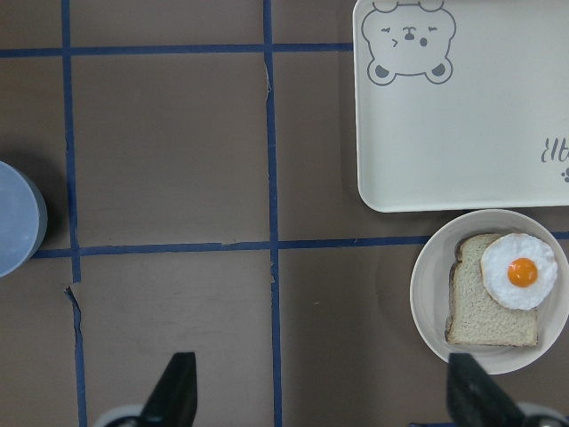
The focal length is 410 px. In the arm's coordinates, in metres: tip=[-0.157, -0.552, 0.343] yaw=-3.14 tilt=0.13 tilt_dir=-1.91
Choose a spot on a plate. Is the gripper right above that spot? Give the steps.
Plate: at (429, 277)
Going straight down, the gripper lands at: (287, 264)
Offset right in the picture ≈ 0.175 m
Offset up in the picture ≈ -0.021 m
Picture right, in the arm's axes = (cos(yaw), sin(yaw)) = (cos(-3.14), sin(-3.14)) = (-1.000, -0.002)
Picture up, in the arm's axes = (-sin(yaw), cos(yaw)) = (0.002, -1.000)
Move = offset right · picture right + offset up · picture up = 0.175 · (-1.000, -0.002) + (-0.021) · (0.002, -1.000) = (-0.175, 0.021) m
Goal = tip + move = (-0.157, -0.552) + (-0.175, 0.021) = (-0.332, -0.531) m
Distance to move = √((-0.175)² + 0.021²) = 0.176 m
Lined up (within 0.02 m)? 0.176 ≥ 0.02, so no
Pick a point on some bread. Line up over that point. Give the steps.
Bread: at (476, 320)
Going straight down, the gripper lands at: (287, 264)
Offset right in the picture ≈ 0.226 m
Offset up in the picture ≈ -0.071 m
Picture right, in the arm's axes = (cos(yaw), sin(yaw)) = (cos(-3.14), sin(-3.14)) = (-1.000, -0.002)
Picture up, in the arm's axes = (-sin(yaw), cos(yaw)) = (0.002, -1.000)
Move = offset right · picture right + offset up · picture up = 0.226 · (-1.000, -0.002) + (-0.071) · (0.002, -1.000) = (-0.226, 0.071) m
Goal = tip + move = (-0.157, -0.552) + (-0.226, 0.071) = (-0.383, -0.481) m
Distance to move = √((-0.226)² + 0.071²) = 0.237 m
Already lined up (within 0.02 m)? 0.237 ≥ 0.02, so no
